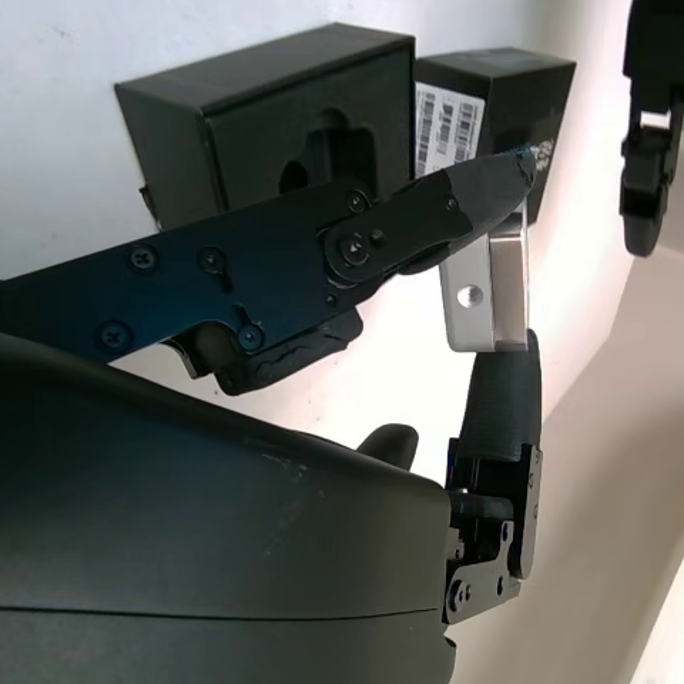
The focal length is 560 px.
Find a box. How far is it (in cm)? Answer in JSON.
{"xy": [238, 128], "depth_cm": 14.2}
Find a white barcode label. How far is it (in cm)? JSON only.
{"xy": [451, 114], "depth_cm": 24.5}
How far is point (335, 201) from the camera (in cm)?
9.6
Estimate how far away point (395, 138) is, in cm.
19.3
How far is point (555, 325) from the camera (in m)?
0.635
